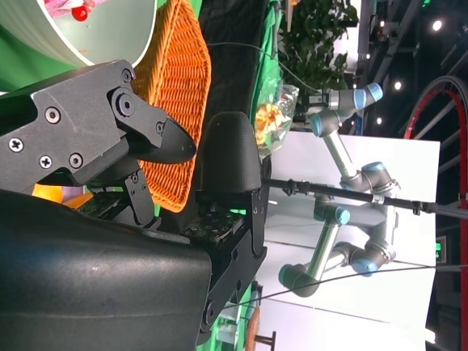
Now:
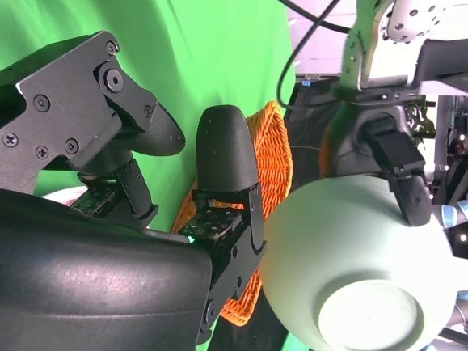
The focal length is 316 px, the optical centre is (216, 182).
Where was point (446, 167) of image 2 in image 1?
[368, 56]
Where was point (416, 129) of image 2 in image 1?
[340, 18]
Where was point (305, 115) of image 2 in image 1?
[225, 9]
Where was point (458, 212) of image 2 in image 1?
[367, 94]
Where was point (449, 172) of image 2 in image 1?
[370, 61]
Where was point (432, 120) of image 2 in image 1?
[355, 7]
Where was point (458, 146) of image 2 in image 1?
[378, 33]
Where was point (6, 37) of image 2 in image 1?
out of view
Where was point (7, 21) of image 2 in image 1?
out of view
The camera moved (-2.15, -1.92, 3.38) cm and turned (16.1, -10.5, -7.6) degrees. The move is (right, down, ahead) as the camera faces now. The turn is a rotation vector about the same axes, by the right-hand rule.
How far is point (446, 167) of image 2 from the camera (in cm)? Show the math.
In image 1: (368, 56)
Lens distortion: small
Corrected for the turn = (368, 56) rotated by (-16.1, 10.5, 7.6) degrees = (445, 168)
Parallax in x = 445 - 446 = -1 px, too small to triangulate
Depth ~ 494.5 cm
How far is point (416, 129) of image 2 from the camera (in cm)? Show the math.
In image 1: (340, 18)
Lens distortion: small
Corrected for the turn = (340, 18) rotated by (-16.1, 10.5, 7.6) degrees = (413, 130)
Parallax in x = 413 - 416 = -3 px, too small to triangulate
Depth ~ 400.0 cm
